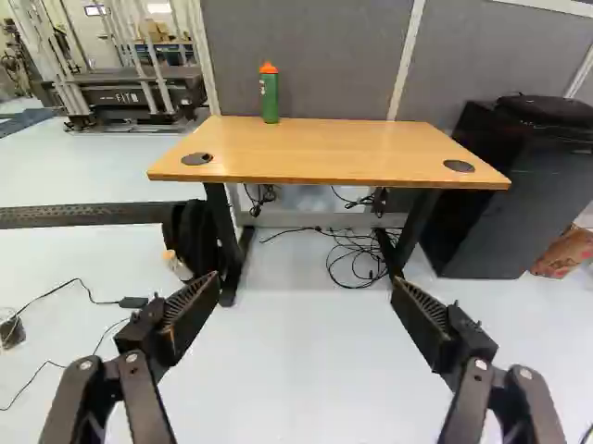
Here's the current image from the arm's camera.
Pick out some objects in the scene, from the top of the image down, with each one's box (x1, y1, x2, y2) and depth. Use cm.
- cardboard box: [138, 18, 169, 43], 485.1 cm
- green water bottle: [259, 61, 279, 123], 86.3 cm
- black treadmill: [41, 66, 207, 125], 261.6 cm
- black treadmill: [421, 96, 593, 279], 74.6 cm
- black cable: [244, 183, 277, 217], 134.2 cm
- black cable: [330, 186, 385, 218], 139.0 cm
- black bag: [161, 200, 224, 277], 93.8 cm
- black cable: [259, 227, 398, 290], 140.2 cm
- black power adapter: [118, 297, 148, 309], 105.6 cm

